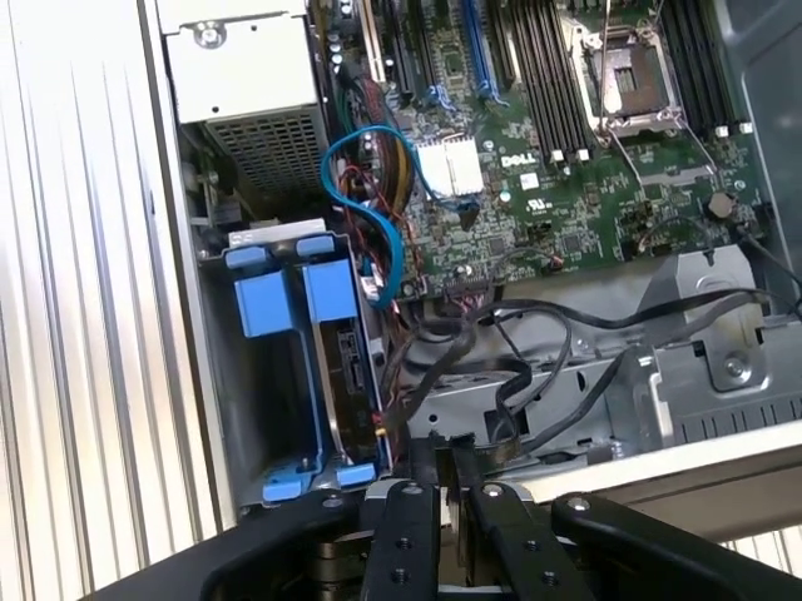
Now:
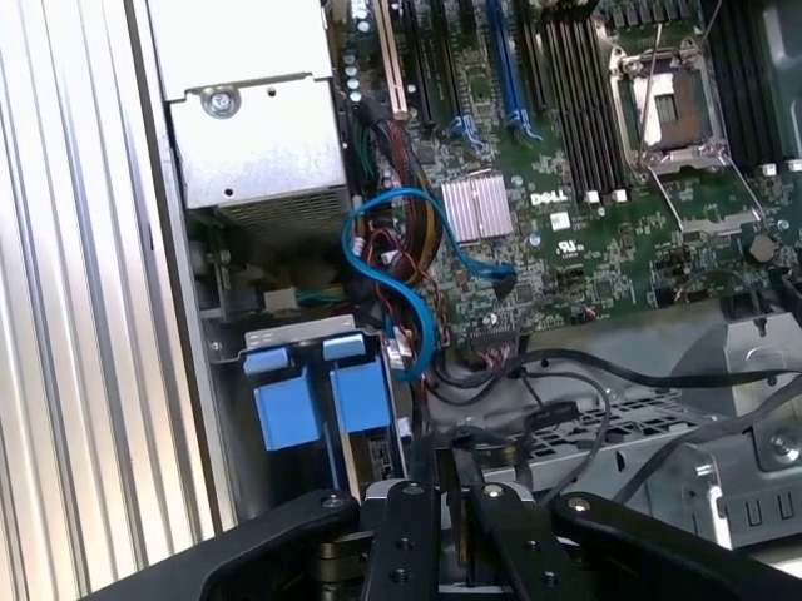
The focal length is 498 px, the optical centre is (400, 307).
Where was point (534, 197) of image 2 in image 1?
[504, 159]
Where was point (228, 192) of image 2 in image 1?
[215, 109]
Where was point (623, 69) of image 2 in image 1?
[584, 45]
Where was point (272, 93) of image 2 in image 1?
[254, 28]
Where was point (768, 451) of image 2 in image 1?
[722, 373]
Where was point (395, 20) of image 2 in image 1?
[374, 4]
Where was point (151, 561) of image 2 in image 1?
[145, 500]
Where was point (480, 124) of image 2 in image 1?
[453, 95]
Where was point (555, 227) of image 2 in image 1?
[525, 186]
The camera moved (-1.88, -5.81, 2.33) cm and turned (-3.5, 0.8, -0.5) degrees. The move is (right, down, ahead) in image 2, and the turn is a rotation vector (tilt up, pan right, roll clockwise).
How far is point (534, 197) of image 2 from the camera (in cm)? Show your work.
Same point in image 1: (504, 159)
Lens distortion: small
With the camera's turn undone = (504, 159) rotated by (3.5, -0.8, 0.5) degrees = (500, 127)
Disparity in y = 127 - 197 = -70 px
Pixels from centre = 127 - 307 = -180 px
Depth = (focal length · move down - pixels from centre · move ahead) / disparity = (498 · (-5.81) - (-180) · 2.33) / (-70) = (-2893.38 - (-419.4)) / (-70) = -2473.98 / (-70) = 35.3 cm
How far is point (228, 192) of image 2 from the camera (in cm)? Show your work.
Same point in image 1: (215, 109)
Lens distortion: small
With the camera's turn undone = (215, 109) rotated by (3.5, -0.8, 0.5) degrees = (204, 70)
Disparity in y = 70 - 192 = -122 px
Pixels from centre = 70 - 307 = -237 px
Depth = (focal length · move down - pixels from centre · move ahead) / disparity = (498 · (-5.81) - (-237) · 2.33) / (-122) = (-2893.38 - (-552.21)) / (-122) = -2341.17 / (-122) = 19.2 cm
